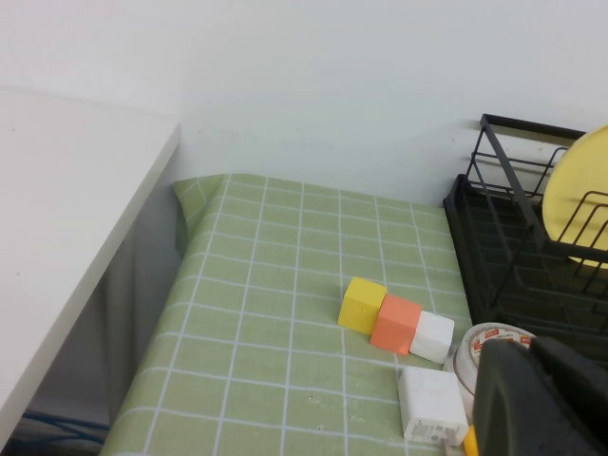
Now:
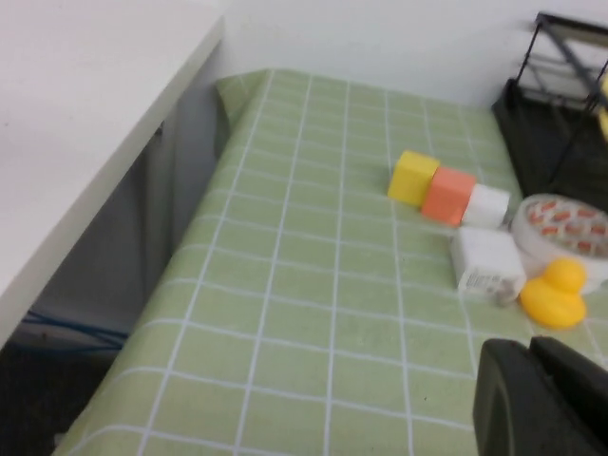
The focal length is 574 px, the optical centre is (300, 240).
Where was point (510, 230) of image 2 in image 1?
[455, 364]
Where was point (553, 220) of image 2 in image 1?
hidden
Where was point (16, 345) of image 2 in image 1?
out of view
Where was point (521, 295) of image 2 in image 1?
[464, 443]
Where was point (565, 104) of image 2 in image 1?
[512, 200]
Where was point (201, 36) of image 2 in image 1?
[156, 152]
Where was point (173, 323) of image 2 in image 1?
out of view
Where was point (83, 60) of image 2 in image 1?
[33, 196]
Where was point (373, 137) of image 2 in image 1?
[326, 250]
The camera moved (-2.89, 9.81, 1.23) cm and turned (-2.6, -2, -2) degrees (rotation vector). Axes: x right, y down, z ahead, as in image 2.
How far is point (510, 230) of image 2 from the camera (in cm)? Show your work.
Same point in image 1: (455, 364)
Lens distortion: small
With the camera's turn undone = (455, 364) rotated by (2.6, 2, 2) degrees = (471, 344)
Parallax in y = 344 - 230 = 114 px
Pixels from centre = 344 - 240 = 104 px
Depth = (focal length * move down - pixels from centre * move ahead) / parallax = (574 * 9.81 - 104 * 1.23) / 114 = (5630.94 - 127.92) / 114 = 5503.02 / 114 = 48.3 cm
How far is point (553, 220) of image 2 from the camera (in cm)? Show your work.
Same point in image 1: hidden, so can't triangulate
Estimated depth ~ 51.5 cm
